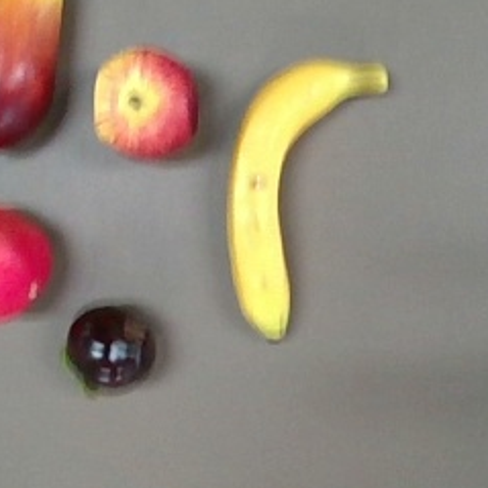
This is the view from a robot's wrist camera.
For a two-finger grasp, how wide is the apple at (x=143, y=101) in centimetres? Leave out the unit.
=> 6.3
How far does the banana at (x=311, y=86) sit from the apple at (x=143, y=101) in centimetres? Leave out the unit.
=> 10.8
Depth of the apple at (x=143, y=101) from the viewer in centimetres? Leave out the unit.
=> 48.4
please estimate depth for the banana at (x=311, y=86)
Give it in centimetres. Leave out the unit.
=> 50.7
